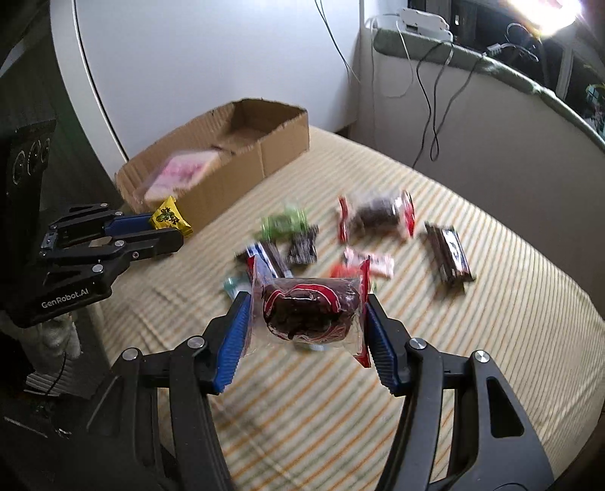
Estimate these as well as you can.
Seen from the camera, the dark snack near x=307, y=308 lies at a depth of 9.3 centimeters.
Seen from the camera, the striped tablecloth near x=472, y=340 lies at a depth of 15.3 centimeters.
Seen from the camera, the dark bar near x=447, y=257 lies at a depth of 19.0 centimeters.
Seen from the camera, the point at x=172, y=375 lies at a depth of 5.4 centimeters.
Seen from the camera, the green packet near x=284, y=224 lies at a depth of 23.4 centimeters.
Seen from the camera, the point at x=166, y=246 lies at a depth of 14.1 centimeters.
